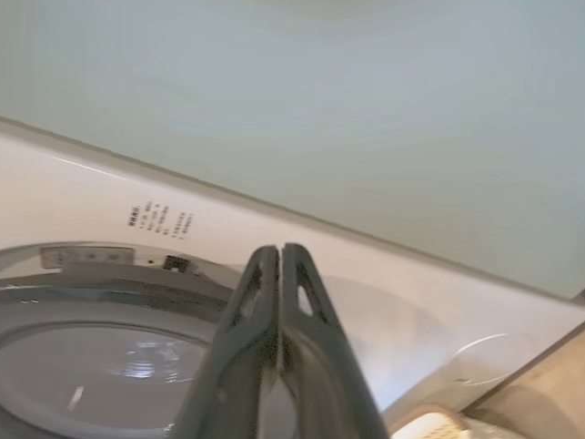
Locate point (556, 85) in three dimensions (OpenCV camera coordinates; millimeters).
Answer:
(180, -92, 302)

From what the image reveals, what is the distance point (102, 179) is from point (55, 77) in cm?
7.9

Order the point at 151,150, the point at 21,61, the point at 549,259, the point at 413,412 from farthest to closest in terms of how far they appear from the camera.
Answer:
the point at 413,412, the point at 549,259, the point at 151,150, the point at 21,61

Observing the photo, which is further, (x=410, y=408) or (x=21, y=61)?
(x=410, y=408)

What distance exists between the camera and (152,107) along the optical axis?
0.971 ft

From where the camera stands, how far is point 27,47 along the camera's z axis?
0.264 meters

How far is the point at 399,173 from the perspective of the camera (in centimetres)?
34.6

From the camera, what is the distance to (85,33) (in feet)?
0.855

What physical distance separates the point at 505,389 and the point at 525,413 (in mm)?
45

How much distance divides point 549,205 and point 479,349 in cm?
22.0

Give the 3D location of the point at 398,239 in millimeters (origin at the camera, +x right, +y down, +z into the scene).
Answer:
(92, 17, 395)

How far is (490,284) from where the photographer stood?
0.441 metres

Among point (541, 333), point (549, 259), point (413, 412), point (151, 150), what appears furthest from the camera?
point (413, 412)

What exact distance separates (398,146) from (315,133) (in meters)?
0.063

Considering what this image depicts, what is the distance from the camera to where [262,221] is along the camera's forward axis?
14.35 inches

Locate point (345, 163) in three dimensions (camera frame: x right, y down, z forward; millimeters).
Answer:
(39, -42, 336)

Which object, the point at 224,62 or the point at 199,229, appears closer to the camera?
the point at 224,62

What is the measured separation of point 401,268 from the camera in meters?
0.415

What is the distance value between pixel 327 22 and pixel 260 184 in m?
0.129

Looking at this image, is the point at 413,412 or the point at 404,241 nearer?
the point at 404,241

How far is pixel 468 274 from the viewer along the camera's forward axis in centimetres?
43.0

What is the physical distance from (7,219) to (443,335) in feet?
1.434

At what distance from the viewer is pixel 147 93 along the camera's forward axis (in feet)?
0.947
